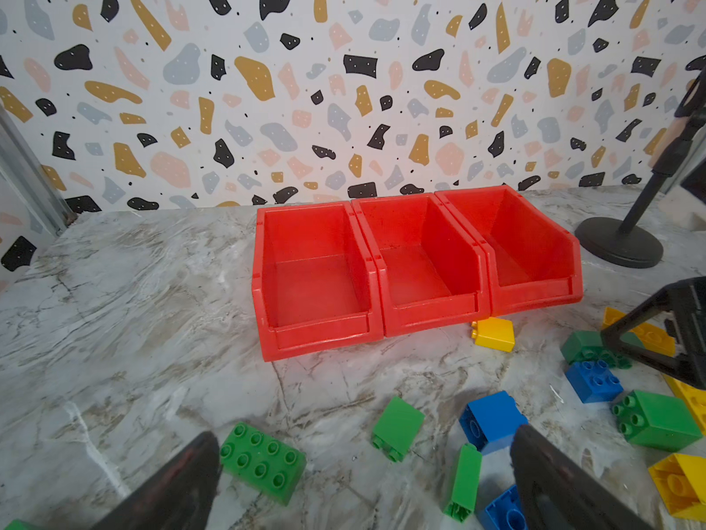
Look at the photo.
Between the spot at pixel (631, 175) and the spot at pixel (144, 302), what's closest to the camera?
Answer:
the spot at pixel (144, 302)
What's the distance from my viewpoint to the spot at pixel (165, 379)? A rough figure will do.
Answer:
12 inches
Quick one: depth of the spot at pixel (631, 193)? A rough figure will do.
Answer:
24 inches
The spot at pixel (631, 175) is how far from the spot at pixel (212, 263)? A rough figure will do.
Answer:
33 inches
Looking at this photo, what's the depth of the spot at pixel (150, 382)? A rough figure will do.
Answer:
12 inches
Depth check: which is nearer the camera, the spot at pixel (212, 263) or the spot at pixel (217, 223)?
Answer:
the spot at pixel (212, 263)
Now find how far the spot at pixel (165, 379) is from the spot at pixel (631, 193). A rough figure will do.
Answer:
34 inches
